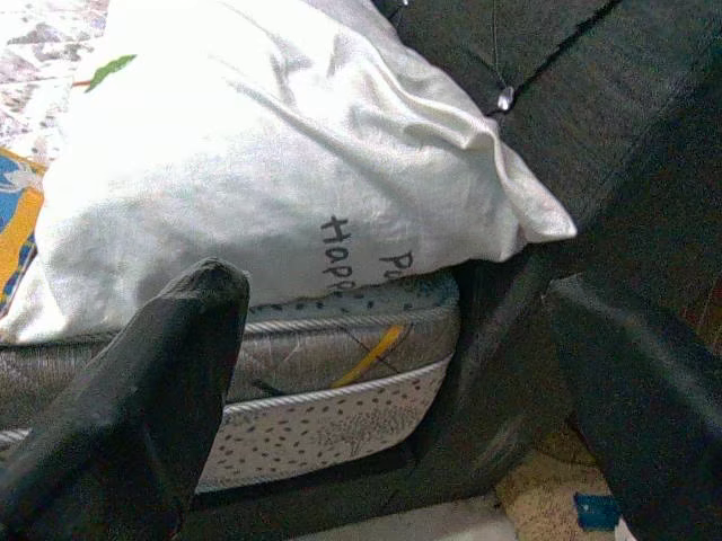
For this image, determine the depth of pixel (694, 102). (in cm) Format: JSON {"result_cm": 25.1}
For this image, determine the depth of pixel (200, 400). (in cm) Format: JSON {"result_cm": 7.5}
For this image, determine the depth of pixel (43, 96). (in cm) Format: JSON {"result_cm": 52.7}
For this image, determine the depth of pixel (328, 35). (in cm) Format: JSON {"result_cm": 33.3}
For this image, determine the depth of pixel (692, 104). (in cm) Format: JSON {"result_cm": 25.2}
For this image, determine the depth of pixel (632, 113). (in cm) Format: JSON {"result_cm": 27.1}
